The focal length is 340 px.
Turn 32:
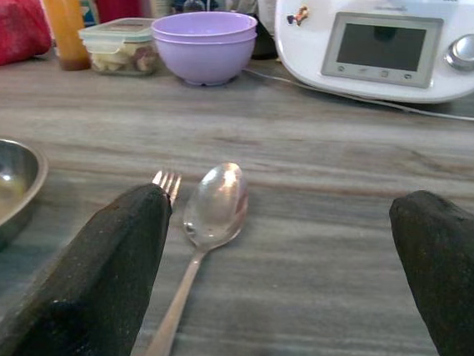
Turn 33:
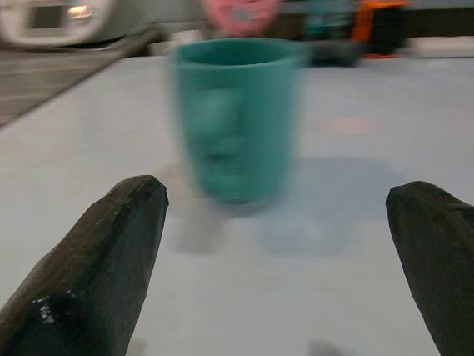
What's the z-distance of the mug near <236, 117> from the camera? Around 6.9 inches.
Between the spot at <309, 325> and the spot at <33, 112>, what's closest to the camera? The spot at <309, 325>.
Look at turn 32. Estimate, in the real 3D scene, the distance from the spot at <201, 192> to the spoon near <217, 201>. Around 0.6 inches.
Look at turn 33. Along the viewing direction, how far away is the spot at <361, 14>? Around 22.0 inches.
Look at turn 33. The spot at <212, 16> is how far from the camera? Around 22.9 inches.
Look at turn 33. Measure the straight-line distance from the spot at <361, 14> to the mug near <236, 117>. Around 19.6 inches.
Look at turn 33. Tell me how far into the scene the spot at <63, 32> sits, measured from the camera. Around 29.5 inches.
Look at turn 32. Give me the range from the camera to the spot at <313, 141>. Around 13.2 inches.
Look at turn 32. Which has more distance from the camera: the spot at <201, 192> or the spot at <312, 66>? The spot at <312, 66>.
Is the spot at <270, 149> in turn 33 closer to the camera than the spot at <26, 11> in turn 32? Yes.
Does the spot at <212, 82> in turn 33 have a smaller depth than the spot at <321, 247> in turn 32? Yes.
